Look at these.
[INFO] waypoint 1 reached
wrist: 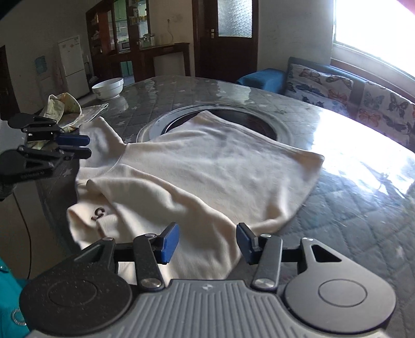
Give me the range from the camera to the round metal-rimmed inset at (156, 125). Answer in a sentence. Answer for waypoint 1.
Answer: The picture puts the round metal-rimmed inset at (156, 125) at a depth of 42.0 cm.
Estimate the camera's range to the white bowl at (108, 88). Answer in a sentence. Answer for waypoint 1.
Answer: Looking through the camera, the white bowl at (108, 88) is about 57.1 cm away.
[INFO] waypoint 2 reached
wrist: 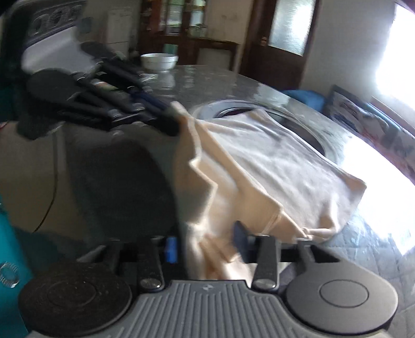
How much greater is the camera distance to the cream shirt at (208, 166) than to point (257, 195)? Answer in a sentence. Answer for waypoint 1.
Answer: Relative to point (257, 195), the cream shirt at (208, 166) is further back by 4.9 cm.
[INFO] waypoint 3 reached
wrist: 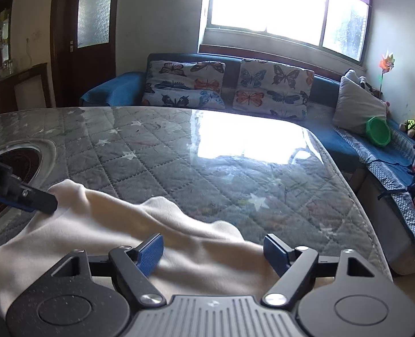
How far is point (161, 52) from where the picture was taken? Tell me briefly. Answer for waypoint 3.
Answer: The depth of point (161, 52) is 165.9 cm.
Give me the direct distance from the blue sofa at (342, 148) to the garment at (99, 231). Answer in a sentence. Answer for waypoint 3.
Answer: A string stretched from the blue sofa at (342, 148) to the garment at (99, 231) would measure 143.8 cm.
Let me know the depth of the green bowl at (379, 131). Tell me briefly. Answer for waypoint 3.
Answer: The green bowl at (379, 131) sits 131.3 cm from the camera.
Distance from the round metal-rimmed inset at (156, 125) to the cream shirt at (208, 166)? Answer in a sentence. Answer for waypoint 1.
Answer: In the real scene, the cream shirt at (208, 166) and the round metal-rimmed inset at (156, 125) are separated by 20.5 cm, point to point.
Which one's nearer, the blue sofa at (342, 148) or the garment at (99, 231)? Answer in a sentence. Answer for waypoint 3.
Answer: Between the garment at (99, 231) and the blue sofa at (342, 148), the nearer to the camera turns out to be the garment.
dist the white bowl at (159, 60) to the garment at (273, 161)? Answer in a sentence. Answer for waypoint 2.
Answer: The actual distance between the white bowl at (159, 60) and the garment at (273, 161) is close to 55.4 cm.
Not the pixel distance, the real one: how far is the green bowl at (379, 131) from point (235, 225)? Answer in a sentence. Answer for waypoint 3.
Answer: Going straight from the green bowl at (379, 131) to point (235, 225) covers 182.2 cm.
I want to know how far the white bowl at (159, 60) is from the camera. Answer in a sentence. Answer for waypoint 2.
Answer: The z-distance from the camera to the white bowl at (159, 60) is 59.4 cm.
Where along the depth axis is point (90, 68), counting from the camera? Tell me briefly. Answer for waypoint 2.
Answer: The distance from the camera to point (90, 68) is 14.6 cm.
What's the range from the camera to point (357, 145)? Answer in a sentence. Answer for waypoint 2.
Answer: Relative to the camera, point (357, 145) sits at a depth of 43.5 cm.
